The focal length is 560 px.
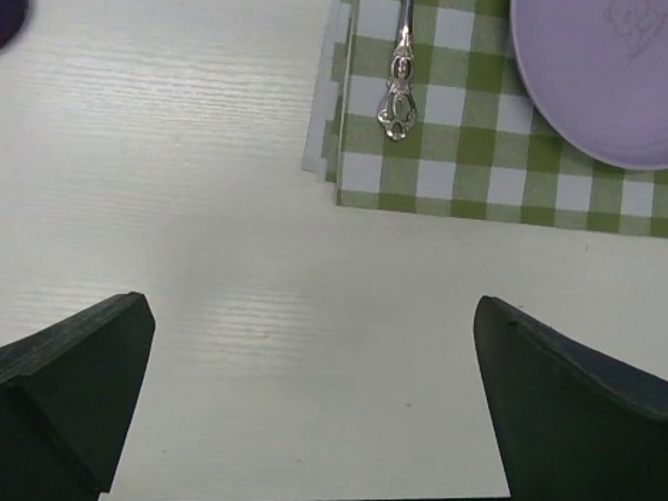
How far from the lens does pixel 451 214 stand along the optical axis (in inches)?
14.61

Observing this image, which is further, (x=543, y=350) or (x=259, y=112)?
(x=259, y=112)

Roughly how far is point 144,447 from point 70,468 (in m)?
0.277

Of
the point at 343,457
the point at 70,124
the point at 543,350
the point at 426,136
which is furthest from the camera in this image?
the point at 343,457

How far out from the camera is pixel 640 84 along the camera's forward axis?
377mm

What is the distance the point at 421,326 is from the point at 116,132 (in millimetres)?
231

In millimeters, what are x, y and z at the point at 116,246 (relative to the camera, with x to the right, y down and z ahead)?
(-132, -3, 337)

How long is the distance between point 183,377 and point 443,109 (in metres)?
0.240

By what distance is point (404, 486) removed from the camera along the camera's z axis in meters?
0.398

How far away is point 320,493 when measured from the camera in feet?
1.269

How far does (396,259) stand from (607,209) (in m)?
0.155

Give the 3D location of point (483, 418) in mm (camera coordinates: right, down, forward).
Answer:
(106, 120, 401)

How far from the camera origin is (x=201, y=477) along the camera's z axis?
370 millimetres

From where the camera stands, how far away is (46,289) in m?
0.334

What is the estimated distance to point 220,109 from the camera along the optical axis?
1.105ft

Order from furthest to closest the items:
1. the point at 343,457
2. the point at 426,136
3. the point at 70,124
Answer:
1. the point at 343,457
2. the point at 426,136
3. the point at 70,124

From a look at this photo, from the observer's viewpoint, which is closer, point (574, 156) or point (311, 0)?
point (311, 0)

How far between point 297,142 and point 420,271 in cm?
11.8

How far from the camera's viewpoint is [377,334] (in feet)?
1.237

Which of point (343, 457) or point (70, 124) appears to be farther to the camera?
point (343, 457)

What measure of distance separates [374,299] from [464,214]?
0.269ft

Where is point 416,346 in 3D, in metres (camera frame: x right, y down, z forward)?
(0.056, 0.065, 0.383)

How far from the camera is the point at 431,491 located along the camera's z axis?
15.84 inches
